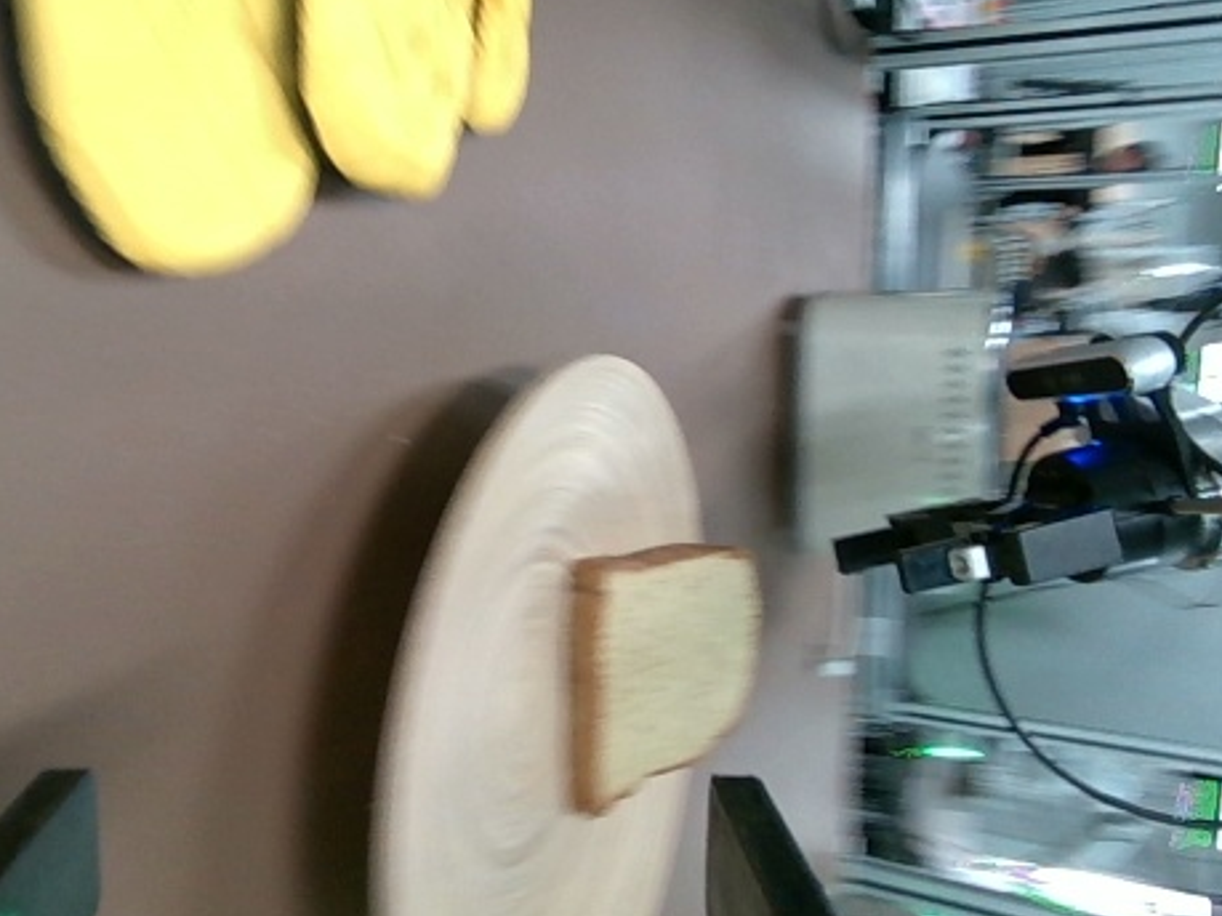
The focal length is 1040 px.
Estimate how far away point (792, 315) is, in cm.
94.0
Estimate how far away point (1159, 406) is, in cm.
62.2
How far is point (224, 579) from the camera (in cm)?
28.4
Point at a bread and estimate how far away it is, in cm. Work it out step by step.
Pixel: (661, 619)
Endpoints: (666, 547), (666, 770)
Apparent span = 770 - 547 = 223 px
Actual span: about 10.5 cm
Distance = focal length * actual span / apparent span = 1040 * 10.5 / 223 = 49.0 cm
